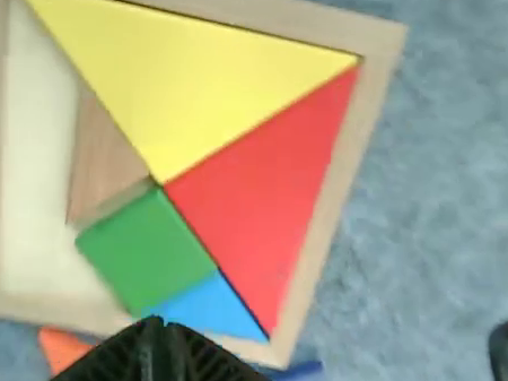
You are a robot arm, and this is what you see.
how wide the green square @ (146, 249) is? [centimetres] approximately 3.5 centimetres
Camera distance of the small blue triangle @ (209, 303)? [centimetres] approximately 17.7 centimetres
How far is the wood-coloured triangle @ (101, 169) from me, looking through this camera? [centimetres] approximately 16.0 centimetres
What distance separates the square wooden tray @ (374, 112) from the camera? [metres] approximately 0.149 metres
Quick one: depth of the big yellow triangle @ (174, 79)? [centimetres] approximately 14.6 centimetres
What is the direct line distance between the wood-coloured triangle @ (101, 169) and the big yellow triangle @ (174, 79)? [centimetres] approximately 3.7 centimetres
